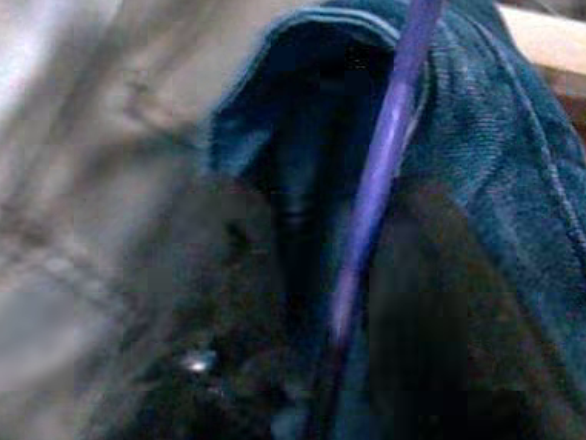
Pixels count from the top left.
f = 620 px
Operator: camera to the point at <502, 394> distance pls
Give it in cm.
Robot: 6.1 cm
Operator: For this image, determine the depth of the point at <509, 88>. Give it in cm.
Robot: 10.8 cm
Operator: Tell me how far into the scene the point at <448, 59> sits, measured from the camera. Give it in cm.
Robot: 10.4 cm
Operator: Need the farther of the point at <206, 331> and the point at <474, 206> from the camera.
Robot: the point at <474, 206>
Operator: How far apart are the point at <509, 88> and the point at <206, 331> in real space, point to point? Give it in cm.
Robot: 7.3 cm
